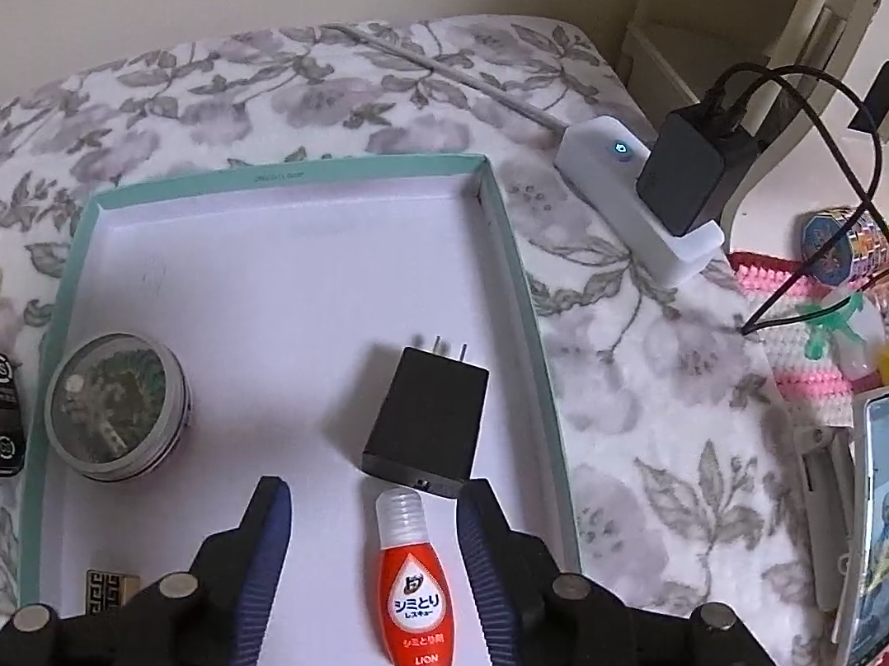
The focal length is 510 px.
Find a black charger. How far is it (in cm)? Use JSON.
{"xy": [421, 444], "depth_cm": 19.0}
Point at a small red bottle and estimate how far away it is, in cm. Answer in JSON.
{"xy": [411, 582], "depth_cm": 17.5}
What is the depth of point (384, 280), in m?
0.26
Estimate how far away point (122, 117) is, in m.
0.33
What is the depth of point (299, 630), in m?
0.19
